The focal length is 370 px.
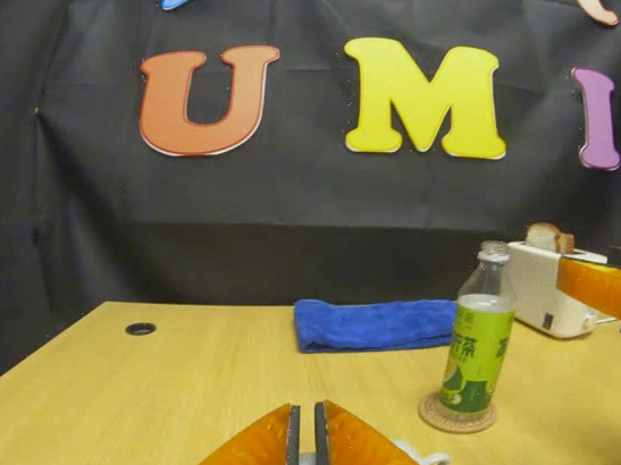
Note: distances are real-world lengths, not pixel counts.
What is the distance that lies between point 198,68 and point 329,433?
2.666 ft

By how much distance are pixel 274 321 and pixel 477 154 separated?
538 millimetres

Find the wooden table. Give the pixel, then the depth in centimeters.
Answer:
[89,412], 28.0 centimeters

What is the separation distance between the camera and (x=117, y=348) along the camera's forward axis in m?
0.45

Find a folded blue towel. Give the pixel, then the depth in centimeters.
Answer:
(372,324), 55.1 centimeters

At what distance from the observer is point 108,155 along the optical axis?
681mm

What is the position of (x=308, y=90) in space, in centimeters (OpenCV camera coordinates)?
(-0.4, -33.1, 69.0)

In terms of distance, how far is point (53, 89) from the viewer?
0.65 metres

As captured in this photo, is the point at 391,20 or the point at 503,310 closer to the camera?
the point at 503,310

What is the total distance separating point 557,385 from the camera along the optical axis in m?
0.34

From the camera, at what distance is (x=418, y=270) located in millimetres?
684

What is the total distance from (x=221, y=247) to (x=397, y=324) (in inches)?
14.50

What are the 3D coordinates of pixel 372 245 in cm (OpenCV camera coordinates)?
(11.9, 2.7, 68.2)

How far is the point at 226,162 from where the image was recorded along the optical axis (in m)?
0.69

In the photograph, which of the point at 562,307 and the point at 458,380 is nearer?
the point at 458,380

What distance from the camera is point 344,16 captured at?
67.5 centimetres

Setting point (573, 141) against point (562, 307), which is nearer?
point (562, 307)

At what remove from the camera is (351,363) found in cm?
45.6

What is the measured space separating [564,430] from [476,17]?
2.972 ft

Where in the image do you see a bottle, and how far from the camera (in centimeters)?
(478, 344), 28.6 centimeters
